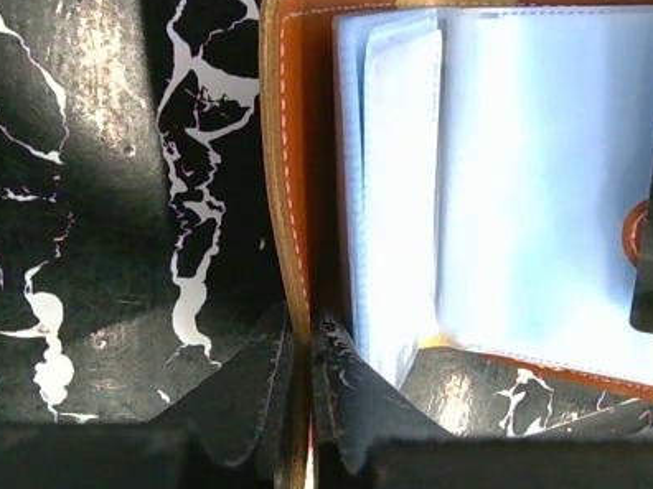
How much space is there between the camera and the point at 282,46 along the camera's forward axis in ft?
0.339

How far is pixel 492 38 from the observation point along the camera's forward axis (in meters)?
0.150

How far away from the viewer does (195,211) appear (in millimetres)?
149

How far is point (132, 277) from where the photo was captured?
0.481 feet

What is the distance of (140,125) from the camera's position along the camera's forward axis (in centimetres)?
13.6

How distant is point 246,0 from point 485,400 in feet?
0.528

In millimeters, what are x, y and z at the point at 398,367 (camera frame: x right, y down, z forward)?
(17, 30, 156)

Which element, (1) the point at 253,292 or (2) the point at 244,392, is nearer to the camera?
(2) the point at 244,392

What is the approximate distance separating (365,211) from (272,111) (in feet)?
0.090

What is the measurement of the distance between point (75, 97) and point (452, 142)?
0.090 metres

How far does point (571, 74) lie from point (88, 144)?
0.107 meters

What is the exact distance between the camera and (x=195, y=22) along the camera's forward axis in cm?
13.5

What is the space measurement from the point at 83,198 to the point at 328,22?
63 mm

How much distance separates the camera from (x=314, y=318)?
12.7 cm

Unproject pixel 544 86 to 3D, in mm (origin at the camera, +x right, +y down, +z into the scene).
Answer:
(50, -37, 149)

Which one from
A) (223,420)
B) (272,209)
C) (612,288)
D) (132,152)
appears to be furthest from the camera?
(612,288)

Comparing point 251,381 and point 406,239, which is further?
point 406,239

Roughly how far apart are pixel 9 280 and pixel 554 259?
0.128m

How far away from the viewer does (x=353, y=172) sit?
0.118 meters

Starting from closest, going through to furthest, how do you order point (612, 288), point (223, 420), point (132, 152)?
point (223, 420), point (132, 152), point (612, 288)

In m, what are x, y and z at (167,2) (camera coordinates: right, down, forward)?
(-0.033, -0.050, 0.130)

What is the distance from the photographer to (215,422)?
7.9 centimetres

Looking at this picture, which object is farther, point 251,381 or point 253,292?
point 253,292
